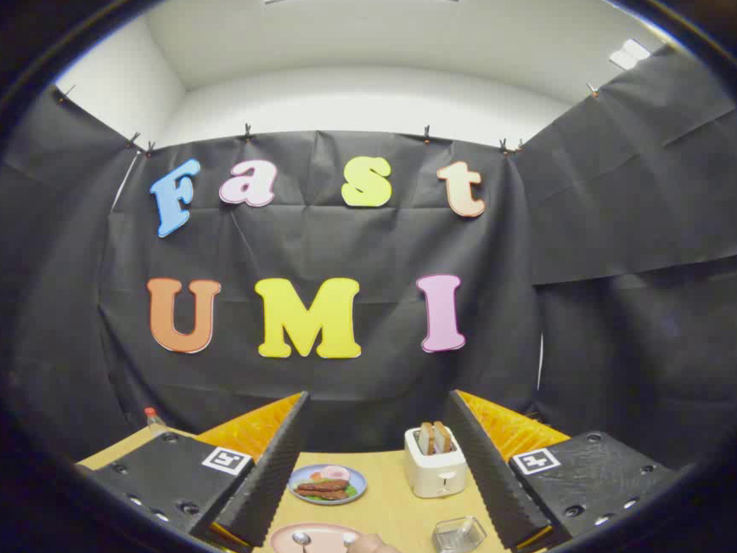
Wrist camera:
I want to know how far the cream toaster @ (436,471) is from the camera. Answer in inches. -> Approx. 15.7 in
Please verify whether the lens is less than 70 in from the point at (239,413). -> Yes
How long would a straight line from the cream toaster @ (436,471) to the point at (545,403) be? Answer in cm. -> Approx. 64.4 cm
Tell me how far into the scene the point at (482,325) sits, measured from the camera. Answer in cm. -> Approx. 91.8 cm
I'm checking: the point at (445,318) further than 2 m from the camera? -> No
